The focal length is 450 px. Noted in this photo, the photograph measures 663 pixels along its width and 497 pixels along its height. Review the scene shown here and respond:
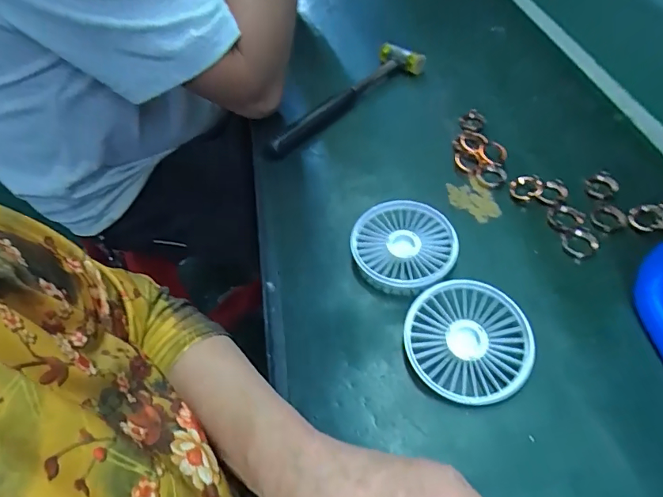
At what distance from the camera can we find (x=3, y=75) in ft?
1.528

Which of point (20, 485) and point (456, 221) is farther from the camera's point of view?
point (456, 221)

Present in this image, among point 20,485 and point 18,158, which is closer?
point 20,485

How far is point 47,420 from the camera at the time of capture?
16.6 cm

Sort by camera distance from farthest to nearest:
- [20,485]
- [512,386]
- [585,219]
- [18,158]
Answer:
1. [18,158]
2. [585,219]
3. [512,386]
4. [20,485]

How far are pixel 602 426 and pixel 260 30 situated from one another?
24.33 inches

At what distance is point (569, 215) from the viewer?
0.408 m

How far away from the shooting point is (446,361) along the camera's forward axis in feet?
1.065

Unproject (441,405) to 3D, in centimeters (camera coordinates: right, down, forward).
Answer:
(7.7, 11.0, 31.4)

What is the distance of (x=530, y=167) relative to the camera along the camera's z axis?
478mm

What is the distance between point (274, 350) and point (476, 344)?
153 millimetres

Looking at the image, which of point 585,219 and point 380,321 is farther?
point 585,219

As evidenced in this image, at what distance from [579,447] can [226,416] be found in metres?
0.224

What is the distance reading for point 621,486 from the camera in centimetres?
27.4

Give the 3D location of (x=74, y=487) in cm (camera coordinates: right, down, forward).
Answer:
(-9.3, 8.7, 16.3)

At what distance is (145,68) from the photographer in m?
0.433

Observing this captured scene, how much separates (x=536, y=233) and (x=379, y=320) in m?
0.170

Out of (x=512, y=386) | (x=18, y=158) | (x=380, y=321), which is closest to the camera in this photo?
(x=512, y=386)

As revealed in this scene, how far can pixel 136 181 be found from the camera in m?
0.635

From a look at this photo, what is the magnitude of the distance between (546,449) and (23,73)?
575mm

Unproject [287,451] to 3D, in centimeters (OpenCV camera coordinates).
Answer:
(-2.0, 9.1, 20.1)

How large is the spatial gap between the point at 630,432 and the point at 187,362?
29.0 cm

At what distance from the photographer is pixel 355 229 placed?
40.0 cm
